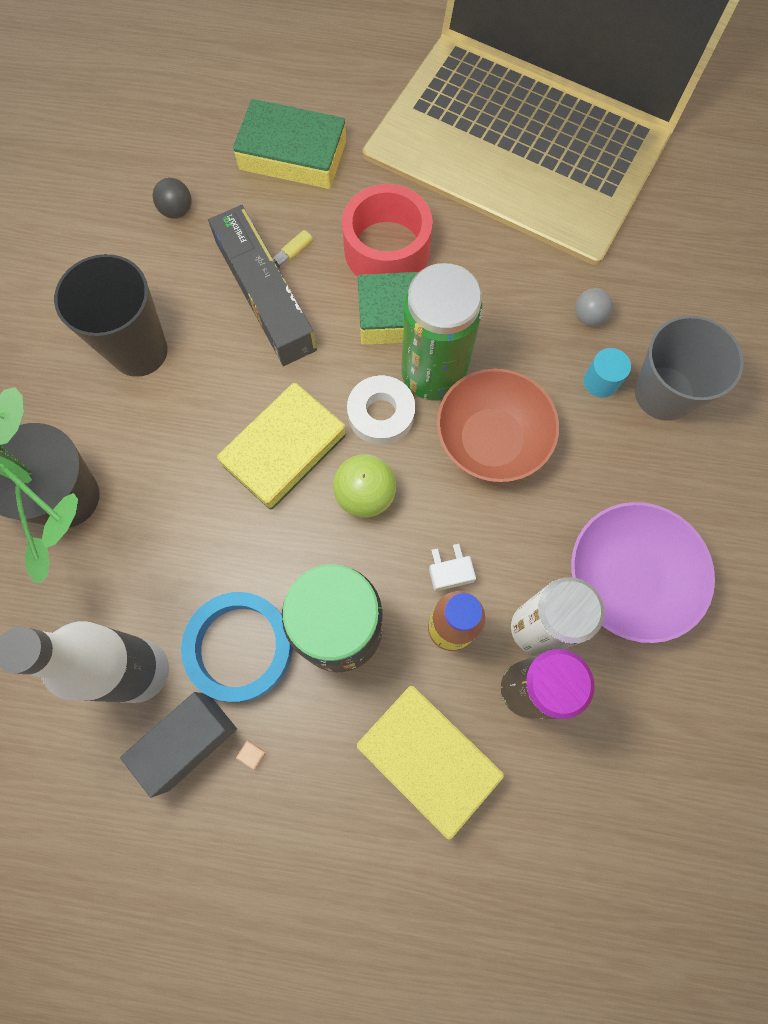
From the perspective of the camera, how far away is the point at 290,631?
1.858ft

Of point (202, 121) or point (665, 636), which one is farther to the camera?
point (202, 121)

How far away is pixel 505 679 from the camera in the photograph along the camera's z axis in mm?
648

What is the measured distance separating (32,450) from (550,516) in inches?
19.88

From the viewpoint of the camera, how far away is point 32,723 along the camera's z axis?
2.173 feet

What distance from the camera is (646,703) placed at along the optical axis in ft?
2.191

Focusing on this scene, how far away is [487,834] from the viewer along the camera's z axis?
636mm

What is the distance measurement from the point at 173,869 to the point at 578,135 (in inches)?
35.51

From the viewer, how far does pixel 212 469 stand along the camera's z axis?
73.3 centimetres

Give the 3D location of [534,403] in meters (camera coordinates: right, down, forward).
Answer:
(0.157, -0.113, 0.728)

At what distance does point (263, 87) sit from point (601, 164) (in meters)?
0.426

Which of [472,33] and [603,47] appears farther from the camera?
[472,33]

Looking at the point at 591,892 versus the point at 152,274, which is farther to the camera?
the point at 152,274

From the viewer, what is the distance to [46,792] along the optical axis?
2.118 feet

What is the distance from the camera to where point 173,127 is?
0.855 m

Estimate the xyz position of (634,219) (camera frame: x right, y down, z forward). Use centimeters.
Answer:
(29.3, -34.2, 81.9)

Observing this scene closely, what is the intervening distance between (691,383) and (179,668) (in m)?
0.608
